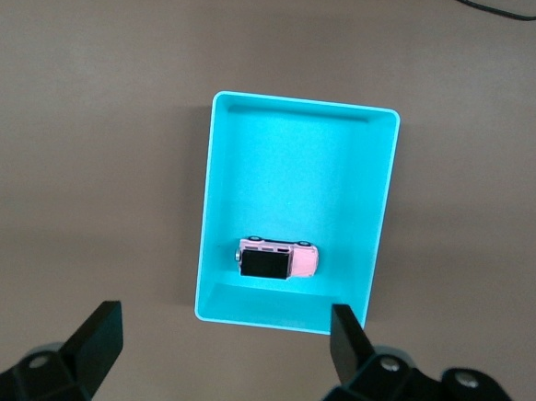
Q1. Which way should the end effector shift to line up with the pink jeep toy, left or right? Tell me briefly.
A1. Going by the photo, right.

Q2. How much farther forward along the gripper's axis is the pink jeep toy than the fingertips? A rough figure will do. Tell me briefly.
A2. Something like 366 millimeters.

